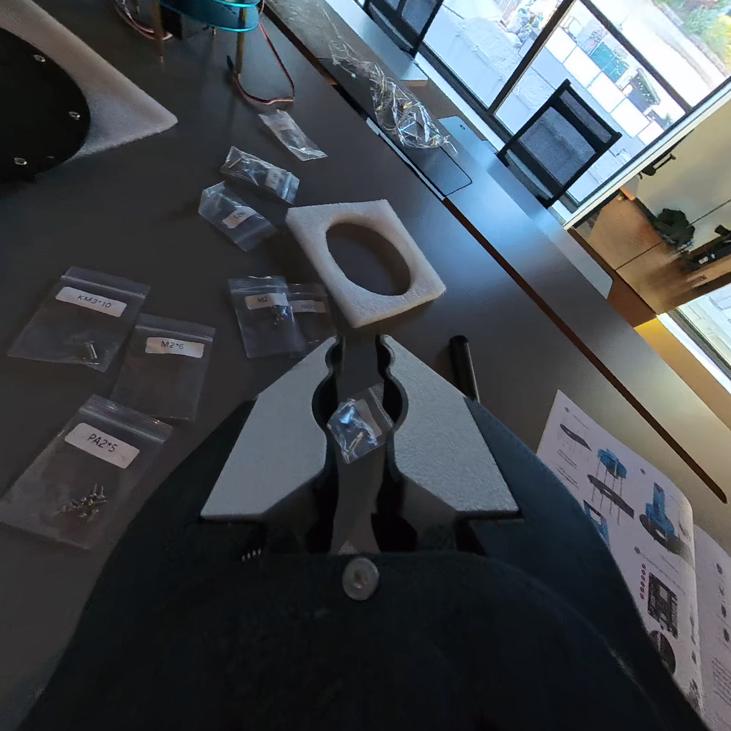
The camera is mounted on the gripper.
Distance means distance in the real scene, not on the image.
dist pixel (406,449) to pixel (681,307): 154.1 in
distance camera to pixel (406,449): 3.1 in
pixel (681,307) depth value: 108.0 in
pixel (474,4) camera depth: 97.4 in
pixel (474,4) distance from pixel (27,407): 153.1 in
